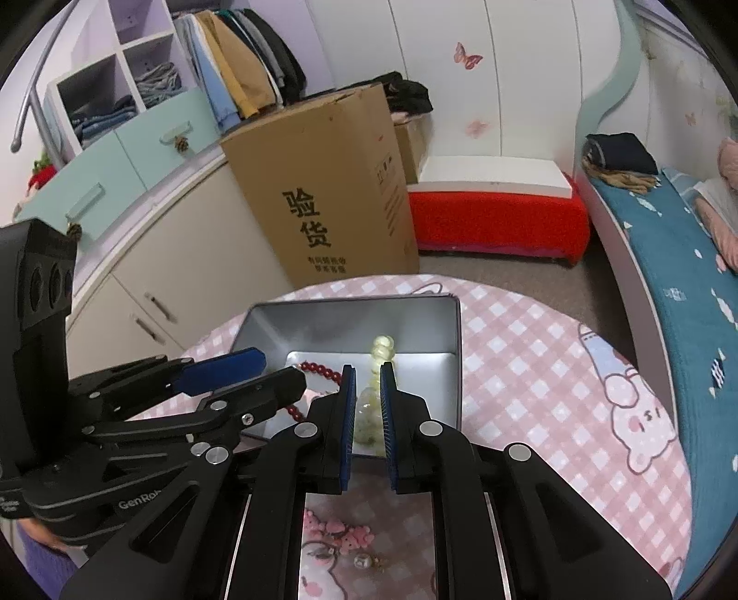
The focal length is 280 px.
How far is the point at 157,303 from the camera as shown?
24.43 inches

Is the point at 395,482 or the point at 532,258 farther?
the point at 532,258

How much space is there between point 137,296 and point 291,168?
543 millimetres

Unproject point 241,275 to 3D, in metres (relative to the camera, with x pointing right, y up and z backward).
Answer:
(-0.424, 0.109, -0.918)

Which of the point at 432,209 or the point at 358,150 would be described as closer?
the point at 358,150

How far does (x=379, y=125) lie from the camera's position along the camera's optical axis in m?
0.712

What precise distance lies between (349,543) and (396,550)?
3.0 cm

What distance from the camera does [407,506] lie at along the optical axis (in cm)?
14.5

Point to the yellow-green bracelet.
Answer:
(383, 351)

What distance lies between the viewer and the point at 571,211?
0.849 m

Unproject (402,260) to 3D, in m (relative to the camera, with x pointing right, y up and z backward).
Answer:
(0.141, 0.171, -1.018)

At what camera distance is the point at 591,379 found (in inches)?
6.17

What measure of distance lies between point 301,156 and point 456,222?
2.265ft

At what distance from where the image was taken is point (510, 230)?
3.375 feet

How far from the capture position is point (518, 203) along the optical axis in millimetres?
922

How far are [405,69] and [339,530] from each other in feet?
4.723

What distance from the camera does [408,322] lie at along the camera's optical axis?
184 millimetres

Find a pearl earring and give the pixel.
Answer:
[365,561]

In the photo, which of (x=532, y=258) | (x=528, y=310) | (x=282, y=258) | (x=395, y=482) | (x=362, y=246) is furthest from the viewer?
(x=532, y=258)
